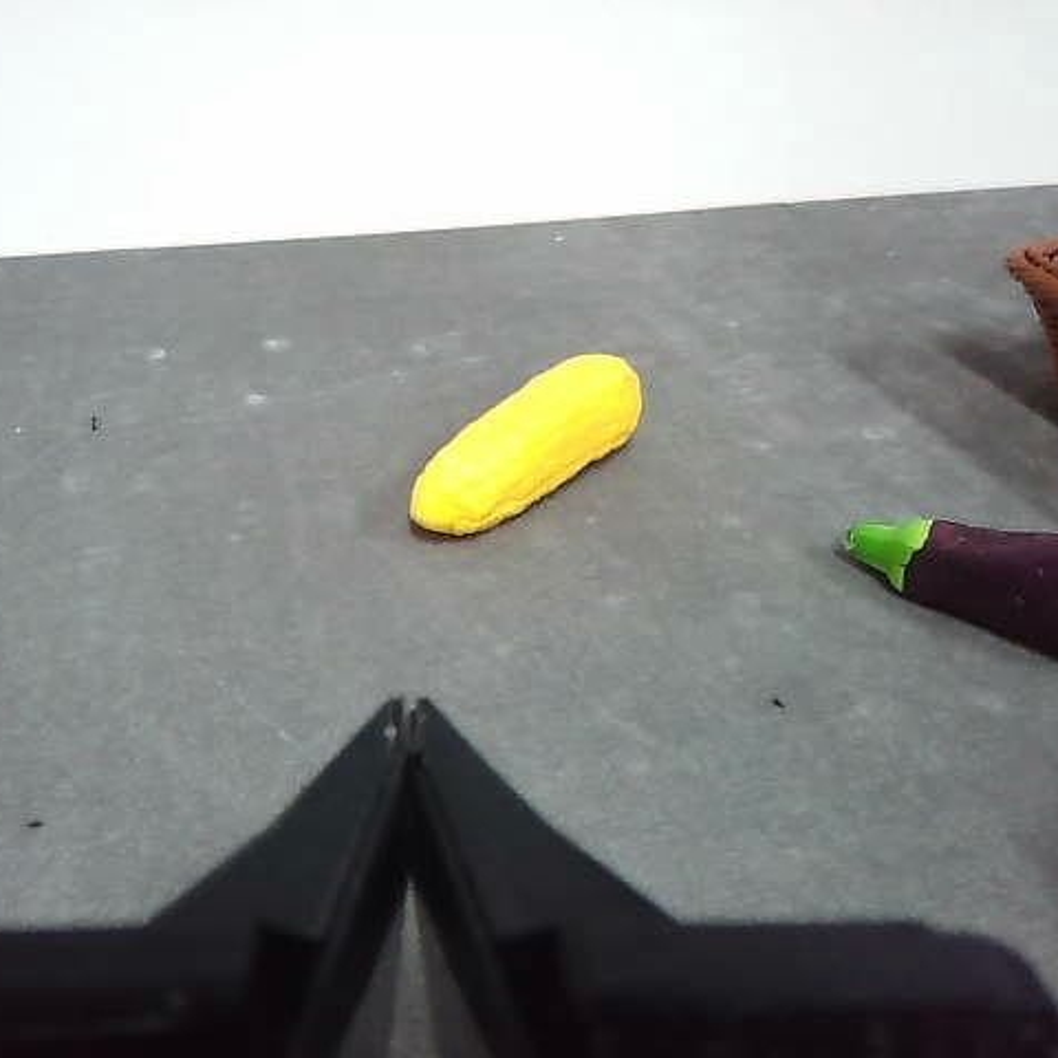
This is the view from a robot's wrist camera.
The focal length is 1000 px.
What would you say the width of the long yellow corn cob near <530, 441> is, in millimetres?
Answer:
That'd be about 41 mm.
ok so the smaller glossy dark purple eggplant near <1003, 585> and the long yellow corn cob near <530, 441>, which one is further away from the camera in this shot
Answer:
The long yellow corn cob is deeper.
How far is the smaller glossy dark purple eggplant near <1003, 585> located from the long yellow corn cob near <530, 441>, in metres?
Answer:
Around 0.165 m.
